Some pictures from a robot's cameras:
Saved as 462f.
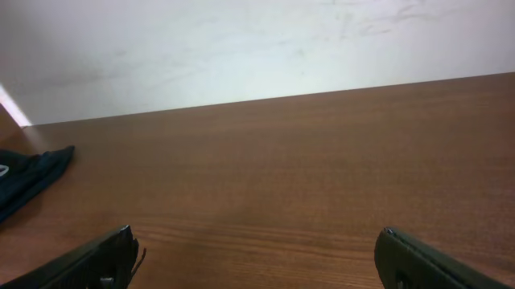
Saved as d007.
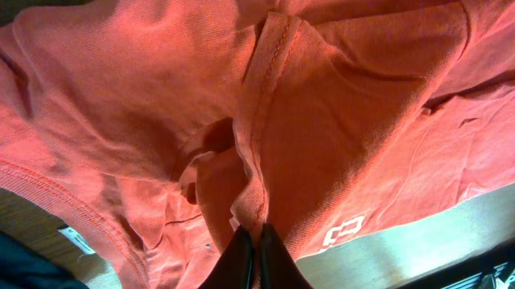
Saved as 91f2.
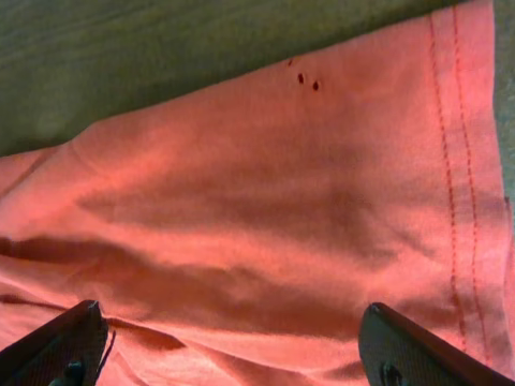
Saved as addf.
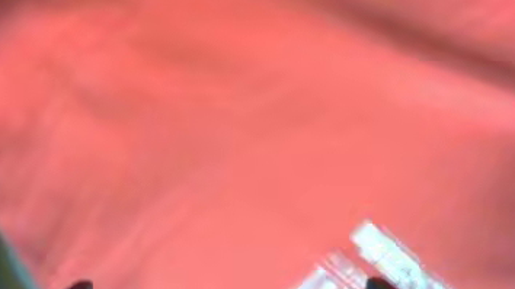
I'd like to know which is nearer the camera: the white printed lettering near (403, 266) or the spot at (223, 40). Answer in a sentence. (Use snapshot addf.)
Comparing how far the white printed lettering near (403, 266) and the spot at (223, 40) are from the camera, the nearer is the spot at (223, 40).
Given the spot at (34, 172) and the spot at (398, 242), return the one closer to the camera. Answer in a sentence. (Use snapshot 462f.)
Between the spot at (398, 242) and the spot at (34, 172), the nearer to the camera turns out to be the spot at (398, 242).
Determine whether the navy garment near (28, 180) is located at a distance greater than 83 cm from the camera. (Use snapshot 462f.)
No
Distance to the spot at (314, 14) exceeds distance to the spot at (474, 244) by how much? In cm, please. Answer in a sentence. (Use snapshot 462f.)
The additional distance from the camera to the spot at (314, 14), beyond the spot at (474, 244), is 27.2 cm.
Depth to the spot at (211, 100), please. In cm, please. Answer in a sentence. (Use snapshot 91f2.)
Looking through the camera, the spot at (211, 100) is about 14.2 cm away.
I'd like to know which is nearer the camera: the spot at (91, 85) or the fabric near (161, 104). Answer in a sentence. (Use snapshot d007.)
Between the spot at (91, 85) and the fabric near (161, 104), the one that comes first in depth is the spot at (91, 85).
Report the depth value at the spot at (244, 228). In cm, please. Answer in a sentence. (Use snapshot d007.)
The spot at (244, 228) lies at roughly 8.8 cm from the camera.
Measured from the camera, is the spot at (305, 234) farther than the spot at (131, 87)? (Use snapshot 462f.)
No
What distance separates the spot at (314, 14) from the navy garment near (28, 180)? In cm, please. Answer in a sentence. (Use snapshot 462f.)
The vector from the spot at (314, 14) to the navy garment near (28, 180) has a length of 64.9 cm.
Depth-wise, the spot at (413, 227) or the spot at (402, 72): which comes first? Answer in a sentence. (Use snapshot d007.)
Weighing the spot at (413, 227) against the spot at (402, 72) for camera distance, the nearer is the spot at (402, 72).
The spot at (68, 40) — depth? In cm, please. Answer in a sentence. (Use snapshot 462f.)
The spot at (68, 40) sits 68.3 cm from the camera.
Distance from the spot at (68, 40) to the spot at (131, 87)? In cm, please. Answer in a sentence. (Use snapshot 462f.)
The spot at (131, 87) and the spot at (68, 40) sit about 19.5 cm from each other.
